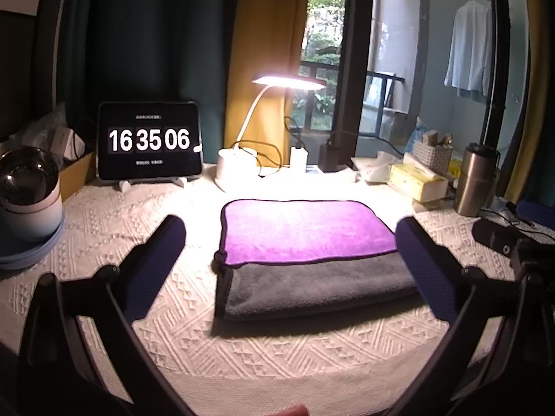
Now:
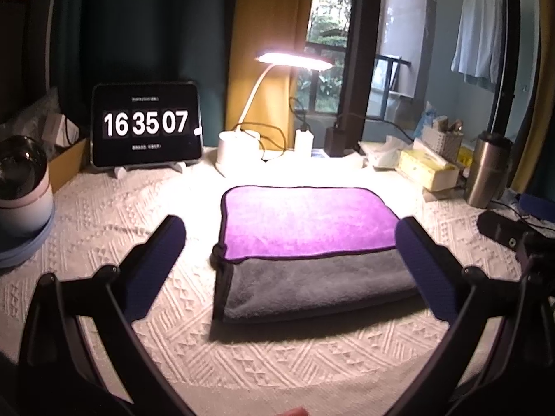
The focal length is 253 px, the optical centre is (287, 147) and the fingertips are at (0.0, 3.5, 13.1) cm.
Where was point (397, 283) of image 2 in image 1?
[386, 284]
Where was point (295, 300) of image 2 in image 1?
[290, 299]
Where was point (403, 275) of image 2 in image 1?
[393, 278]
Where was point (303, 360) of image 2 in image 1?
[298, 353]
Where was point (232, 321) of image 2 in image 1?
[233, 319]
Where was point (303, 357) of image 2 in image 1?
[298, 351]
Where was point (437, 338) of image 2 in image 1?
[425, 335]
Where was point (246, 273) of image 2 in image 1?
[245, 276]
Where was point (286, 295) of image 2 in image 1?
[282, 294]
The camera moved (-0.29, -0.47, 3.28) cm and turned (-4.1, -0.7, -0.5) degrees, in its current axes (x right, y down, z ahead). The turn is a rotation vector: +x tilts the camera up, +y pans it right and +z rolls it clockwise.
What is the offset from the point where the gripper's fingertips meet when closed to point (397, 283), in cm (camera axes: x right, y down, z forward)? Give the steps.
Same point in image 1: (386, 284)
Lens distortion: large, but it mostly cancels out here
Corrected for the turn = (386, 284) rotated by (4.1, 0.7, 0.5) degrees = (385, 263)
Shift in y = 263 - 283 = -20 px
Pixels from centre = 263 - 147 = 116 px
Depth = (focal length × move down - pixels from centre × move ahead) / shift = (253 × (-0.47) - 116 × 3.28) / (-20) = (-118.91 - 380.48) / (-20) = -499.39 / (-20) = 25.0 cm
Right of the camera ≈ 13.1 cm
Down from the camera ≈ 16.3 cm
Offset = (right, down, depth) - fingertips = (13.1, 16.3, 25.0) - (0.0, 3.5, 13.1) = (13.1, 12.8, 11.9) cm
Between the fingers? no
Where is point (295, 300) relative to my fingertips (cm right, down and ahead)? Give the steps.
Same point in image 1: (290, 299)
Lens distortion: large, but it mostly cancels out here
Corrected for the turn = (290, 299) rotated by (4.1, 0.7, 0.5) degrees = (292, 275)
Shift in y = 275 - 300 = -25 px
Pixels from centre = 275 - 147 = 128 px
Depth = (focal length × move down - pixels from centre × move ahead) / shift = (253 × (-0.47) - 128 × 3.28) / (-25) = (-118.91 - 419.84) / (-25) = -538.75 / (-25) = 21.6 cm
Right of the camera ≈ 0.7 cm
Down from the camera ≈ 15.1 cm
Offset = (right, down, depth) - fingertips = (0.7, 15.1, 21.6) - (0.0, 3.5, 13.1) = (0.7, 11.6, 8.5) cm
Between the fingers? no
